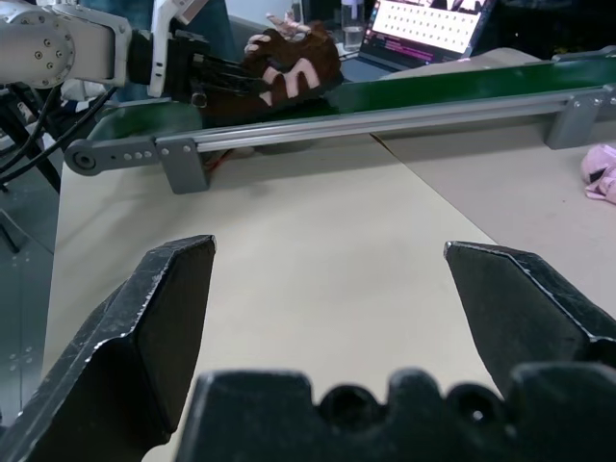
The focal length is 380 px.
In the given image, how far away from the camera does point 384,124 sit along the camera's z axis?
395 millimetres

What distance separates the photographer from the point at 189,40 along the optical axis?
368mm

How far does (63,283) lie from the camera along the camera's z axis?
355mm

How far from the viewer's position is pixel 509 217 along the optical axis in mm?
375

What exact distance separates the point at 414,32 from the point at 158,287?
107.6cm

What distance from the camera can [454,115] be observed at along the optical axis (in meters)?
0.40

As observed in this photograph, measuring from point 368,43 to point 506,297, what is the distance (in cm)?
116.8

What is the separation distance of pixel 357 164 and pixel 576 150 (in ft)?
0.85

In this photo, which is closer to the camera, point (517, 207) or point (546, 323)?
point (546, 323)

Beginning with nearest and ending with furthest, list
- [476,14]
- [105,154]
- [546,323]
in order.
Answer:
[546,323] → [105,154] → [476,14]

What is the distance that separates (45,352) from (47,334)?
0.067 ft

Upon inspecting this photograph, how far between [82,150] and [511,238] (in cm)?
41.4

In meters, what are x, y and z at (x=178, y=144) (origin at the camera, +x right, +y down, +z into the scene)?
(-0.125, -0.084, 0.380)

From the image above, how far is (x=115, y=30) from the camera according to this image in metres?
0.34

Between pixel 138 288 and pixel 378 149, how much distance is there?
0.45 metres

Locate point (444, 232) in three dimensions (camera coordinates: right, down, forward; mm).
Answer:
(134, 3, 365)

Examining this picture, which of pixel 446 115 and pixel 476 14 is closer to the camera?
pixel 446 115

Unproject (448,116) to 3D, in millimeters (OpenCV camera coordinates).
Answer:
(150, -116, 395)

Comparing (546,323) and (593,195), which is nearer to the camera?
(546,323)

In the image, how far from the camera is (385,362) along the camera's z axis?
0.874 ft

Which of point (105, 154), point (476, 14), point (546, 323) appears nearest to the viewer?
point (546, 323)

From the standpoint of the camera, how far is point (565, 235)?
1.147 feet

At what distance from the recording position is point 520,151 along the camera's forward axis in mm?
460
